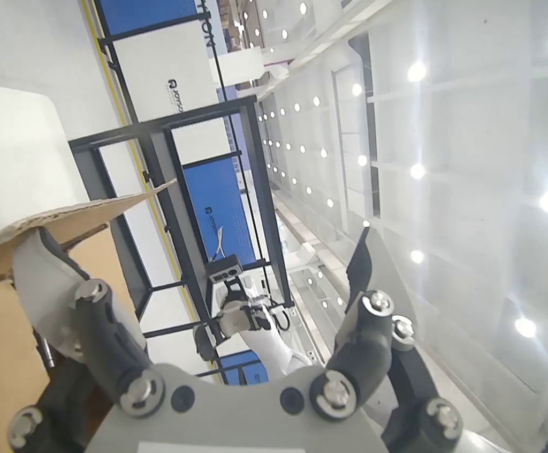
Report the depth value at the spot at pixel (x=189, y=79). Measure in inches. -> It's 97.6 in away.
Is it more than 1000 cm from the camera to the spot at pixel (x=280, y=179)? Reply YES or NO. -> NO
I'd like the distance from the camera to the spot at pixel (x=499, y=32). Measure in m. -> Maybe 3.276 m.
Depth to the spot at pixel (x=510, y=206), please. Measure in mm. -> I'd estimate 3866 mm.
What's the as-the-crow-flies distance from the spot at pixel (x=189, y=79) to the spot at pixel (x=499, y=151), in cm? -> 423.1 cm or so.
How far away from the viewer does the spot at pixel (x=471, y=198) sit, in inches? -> Around 166.1 in.
